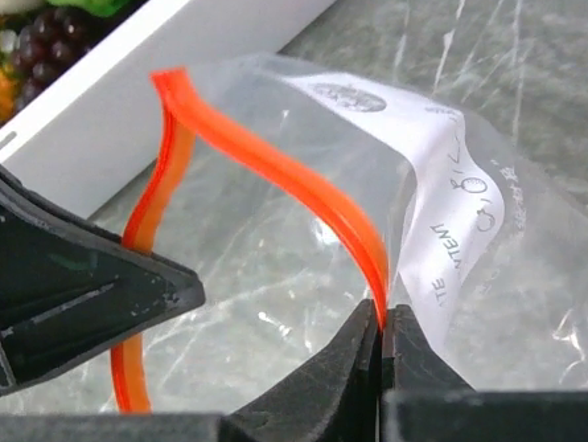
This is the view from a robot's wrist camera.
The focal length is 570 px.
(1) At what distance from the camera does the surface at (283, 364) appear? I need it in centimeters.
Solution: 45.5 cm
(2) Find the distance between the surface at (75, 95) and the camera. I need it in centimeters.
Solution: 40.8 cm
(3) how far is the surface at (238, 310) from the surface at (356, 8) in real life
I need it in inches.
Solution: 11.3 in
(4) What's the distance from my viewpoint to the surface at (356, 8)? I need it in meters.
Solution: 0.528 m
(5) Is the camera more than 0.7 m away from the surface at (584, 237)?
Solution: no
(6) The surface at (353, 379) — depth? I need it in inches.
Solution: 3.7 in
